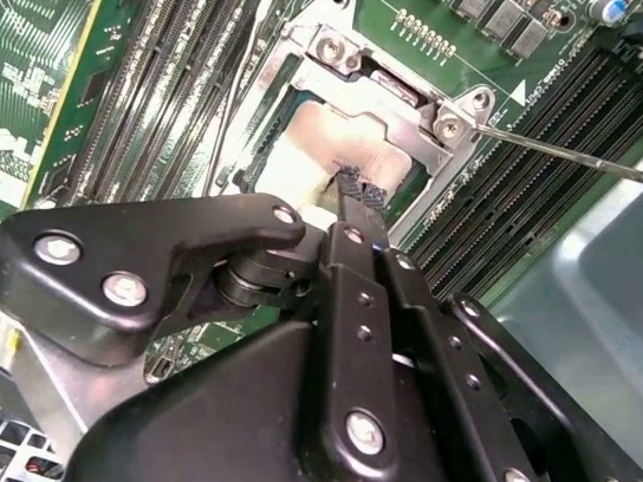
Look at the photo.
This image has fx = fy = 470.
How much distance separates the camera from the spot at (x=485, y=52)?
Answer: 14.7 cm
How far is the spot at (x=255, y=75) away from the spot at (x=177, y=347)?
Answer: 12.2 cm
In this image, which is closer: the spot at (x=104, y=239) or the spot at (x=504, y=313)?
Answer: the spot at (x=104, y=239)
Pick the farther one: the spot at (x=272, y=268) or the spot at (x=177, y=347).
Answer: the spot at (x=177, y=347)
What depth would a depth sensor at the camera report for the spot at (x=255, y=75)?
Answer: 14.7 cm
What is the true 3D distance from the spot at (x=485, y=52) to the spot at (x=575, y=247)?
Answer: 8.2 cm
